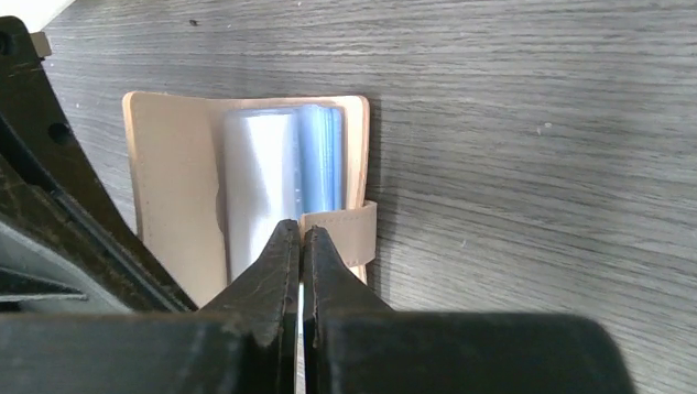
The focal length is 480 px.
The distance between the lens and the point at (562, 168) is 0.149 metres.
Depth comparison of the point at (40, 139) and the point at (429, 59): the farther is the point at (429, 59).
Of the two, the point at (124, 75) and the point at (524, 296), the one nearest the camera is the point at (524, 296).
